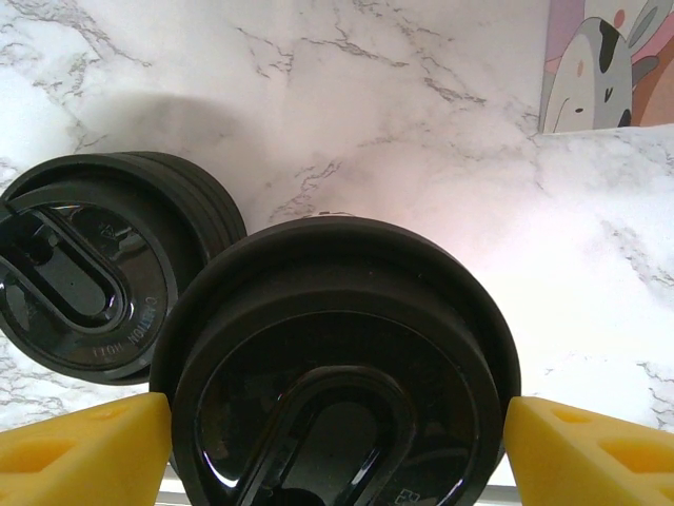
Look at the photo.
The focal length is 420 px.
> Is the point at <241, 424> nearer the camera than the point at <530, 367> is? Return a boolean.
True
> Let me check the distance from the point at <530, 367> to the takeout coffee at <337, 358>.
Approx. 18 centimeters.
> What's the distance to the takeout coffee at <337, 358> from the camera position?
Approx. 8 centimeters.
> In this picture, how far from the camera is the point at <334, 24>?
Approx. 18 centimeters.
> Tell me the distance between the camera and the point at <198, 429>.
Approx. 9 centimeters.
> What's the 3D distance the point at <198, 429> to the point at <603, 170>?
Approx. 21 centimeters.
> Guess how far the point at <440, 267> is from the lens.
Approx. 9 centimeters.
